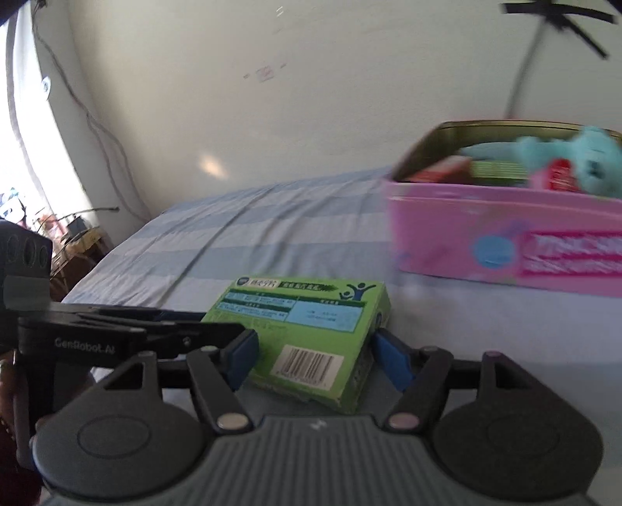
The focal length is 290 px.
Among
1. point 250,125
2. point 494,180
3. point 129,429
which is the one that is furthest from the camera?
point 250,125

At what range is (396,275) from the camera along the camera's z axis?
204 mm

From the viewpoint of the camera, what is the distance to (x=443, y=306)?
165 mm

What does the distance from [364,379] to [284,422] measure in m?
0.08

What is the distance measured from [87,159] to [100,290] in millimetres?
491

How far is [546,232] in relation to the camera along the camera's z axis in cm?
13.3

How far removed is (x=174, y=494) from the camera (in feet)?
0.11

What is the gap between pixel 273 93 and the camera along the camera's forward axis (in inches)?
17.26

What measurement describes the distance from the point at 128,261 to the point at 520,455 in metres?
0.51

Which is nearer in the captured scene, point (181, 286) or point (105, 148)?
point (181, 286)

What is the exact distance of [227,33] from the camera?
0.38m

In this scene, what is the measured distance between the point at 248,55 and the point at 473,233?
18.90 inches

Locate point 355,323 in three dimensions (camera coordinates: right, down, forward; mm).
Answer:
(17, 24, 132)

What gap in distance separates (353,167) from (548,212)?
391mm

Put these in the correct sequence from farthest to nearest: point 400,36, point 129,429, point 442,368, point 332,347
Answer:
point 400,36, point 332,347, point 442,368, point 129,429

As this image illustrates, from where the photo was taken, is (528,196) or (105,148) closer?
(528,196)

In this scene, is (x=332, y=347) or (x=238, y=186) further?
(x=238, y=186)

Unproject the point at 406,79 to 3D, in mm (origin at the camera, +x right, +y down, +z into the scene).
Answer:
(132, -286, 355)

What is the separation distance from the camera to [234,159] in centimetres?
55.3

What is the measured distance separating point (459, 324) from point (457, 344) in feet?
0.05

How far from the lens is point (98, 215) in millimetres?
620

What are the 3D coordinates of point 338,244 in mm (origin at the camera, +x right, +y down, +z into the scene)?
(18, -24, 265)

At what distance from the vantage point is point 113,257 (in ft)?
1.49
